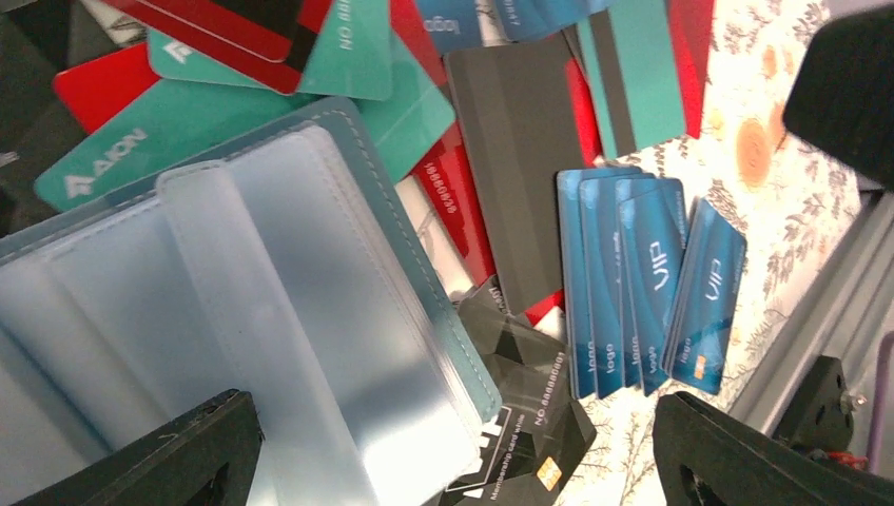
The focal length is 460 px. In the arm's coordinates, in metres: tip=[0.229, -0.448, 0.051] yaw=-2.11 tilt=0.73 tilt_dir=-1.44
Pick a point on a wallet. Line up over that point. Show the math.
Wallet: pixel (237, 276)
Going straight down, the gripper lands at: (413, 393)
Offset right in the picture ~ -0.039 m
Offset up in the picture ~ 0.030 m
Picture right, in the arm's axes = (cos(yaw), sin(yaw)) = (cos(-2.11), sin(-2.11)) = (-0.513, -0.858)
Picture up, in the arm's axes = (-sin(yaw), cos(yaw)) = (0.858, -0.513)
Move = offset right * picture right + offset up * picture up = -0.039 * (-0.513, -0.858) + 0.030 * (0.858, -0.513) = (0.046, 0.018) m
Goal = tip + move = (0.229, -0.448) + (0.046, 0.018) = (0.275, -0.430) m
Length of the move = sqrt(0.046**2 + 0.018**2) = 0.049 m
Already lined up (within 0.02 m)? 0.049 >= 0.02, so no
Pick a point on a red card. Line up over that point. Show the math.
Red card: pixel (97, 86)
Going straight down, the gripper lands at: (413, 393)
Offset right in the picture ~ -0.062 m
Offset up in the picture ~ 0.069 m
Picture right, in the arm's axes = (cos(yaw), sin(yaw)) = (cos(-2.11), sin(-2.11)) = (-0.513, -0.858)
Picture up, in the arm's axes = (-sin(yaw), cos(yaw)) = (0.858, -0.513)
Move = offset right * picture right + offset up * picture up = -0.062 * (-0.513, -0.858) + 0.069 * (0.858, -0.513) = (0.091, 0.018) m
Goal = tip + move = (0.229, -0.448) + (0.091, 0.018) = (0.320, -0.430) m
Length of the move = sqrt(0.091**2 + 0.018**2) = 0.093 m
Already lined up (within 0.02 m)? 0.093 >= 0.02, so no
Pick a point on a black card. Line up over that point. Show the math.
Black card: pixel (520, 92)
Going straight down, the gripper lands at: (413, 393)
Offset right in the picture ~ 0.051 m
Offset up in the picture ~ 0.086 m
Picture right, in the arm's axes = (cos(yaw), sin(yaw)) = (cos(-2.11), sin(-2.11)) = (-0.513, -0.858)
Picture up, in the arm's axes = (-sin(yaw), cos(yaw)) = (0.858, -0.513)
Move = offset right * picture right + offset up * picture up = 0.051 * (-0.513, -0.858) + 0.086 * (0.858, -0.513) = (0.048, -0.088) m
Goal = tip + move = (0.229, -0.448) + (0.048, -0.088) = (0.277, -0.536) m
Length of the move = sqrt(0.048**2 + (-0.088)**2) = 0.100 m
Already lined up (within 0.02 m)? 0.100 >= 0.02, so no
